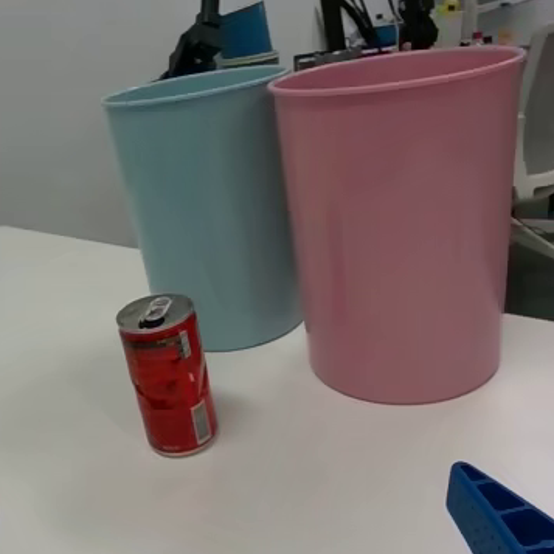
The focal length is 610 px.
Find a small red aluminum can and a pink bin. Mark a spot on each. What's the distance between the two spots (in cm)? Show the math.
Small red aluminum can: pixel (169, 374), depth ≈ 39.3 cm
Pink bin: pixel (401, 221), depth ≈ 37.1 cm
Offset across the image ≈ 17.2 cm
Depth offset = 39.3 - 37.1 = 2.2 cm
Distance = sqrt(offset across the image^2 + depth offset^2) = sqrt(17.2^2 + 2.2^2) = 17.3 cm
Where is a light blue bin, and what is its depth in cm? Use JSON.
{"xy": [205, 208], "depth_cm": 48.5}
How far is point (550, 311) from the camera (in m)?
2.151
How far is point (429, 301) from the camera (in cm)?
39.5
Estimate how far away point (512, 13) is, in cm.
357.3
